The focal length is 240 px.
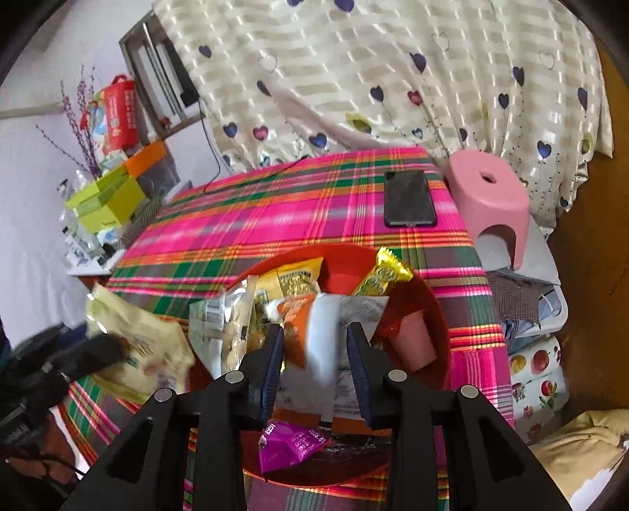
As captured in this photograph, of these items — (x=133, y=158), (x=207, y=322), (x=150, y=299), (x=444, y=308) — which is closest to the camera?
(x=207, y=322)

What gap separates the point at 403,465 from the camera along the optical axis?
0.130 feet

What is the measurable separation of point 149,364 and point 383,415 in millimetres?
115

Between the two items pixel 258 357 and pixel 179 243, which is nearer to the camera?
pixel 258 357

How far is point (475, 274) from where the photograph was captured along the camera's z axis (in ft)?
0.752

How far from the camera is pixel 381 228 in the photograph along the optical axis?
323mm

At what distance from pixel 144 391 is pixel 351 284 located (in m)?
0.216

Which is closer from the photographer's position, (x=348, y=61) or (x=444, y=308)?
(x=444, y=308)

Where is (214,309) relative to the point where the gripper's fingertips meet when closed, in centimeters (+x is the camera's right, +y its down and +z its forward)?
(-7.3, -0.6, 3.2)

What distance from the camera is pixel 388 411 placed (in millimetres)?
63

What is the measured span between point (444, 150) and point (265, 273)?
0.635 m

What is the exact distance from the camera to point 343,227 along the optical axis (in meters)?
0.343

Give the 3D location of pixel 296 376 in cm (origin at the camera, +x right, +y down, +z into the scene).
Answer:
(-0.9, 5.9, 12.1)

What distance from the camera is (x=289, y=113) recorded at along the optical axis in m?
0.552

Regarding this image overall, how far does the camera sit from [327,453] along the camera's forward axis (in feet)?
0.421

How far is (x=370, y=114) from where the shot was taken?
515 mm

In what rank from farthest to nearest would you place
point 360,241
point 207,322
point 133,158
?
point 133,158 > point 360,241 > point 207,322

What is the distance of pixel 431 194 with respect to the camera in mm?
339

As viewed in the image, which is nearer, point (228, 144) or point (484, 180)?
point (484, 180)

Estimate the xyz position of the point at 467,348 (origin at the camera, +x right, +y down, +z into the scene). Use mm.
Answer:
(141, 75, 181)

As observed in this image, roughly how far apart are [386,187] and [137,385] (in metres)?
0.409

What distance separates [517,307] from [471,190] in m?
0.287

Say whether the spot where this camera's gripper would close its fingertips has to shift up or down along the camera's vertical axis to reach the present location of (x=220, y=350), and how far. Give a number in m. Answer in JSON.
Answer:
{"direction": "down", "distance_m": 0.021}

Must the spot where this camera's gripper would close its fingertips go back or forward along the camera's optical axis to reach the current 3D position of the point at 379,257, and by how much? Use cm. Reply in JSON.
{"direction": "forward", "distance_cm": 7.8}

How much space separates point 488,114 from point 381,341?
665mm

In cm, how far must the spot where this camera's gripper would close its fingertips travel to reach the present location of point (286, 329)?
1.7

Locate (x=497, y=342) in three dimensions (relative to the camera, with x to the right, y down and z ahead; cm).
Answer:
(17.4, 7.1, 17.2)
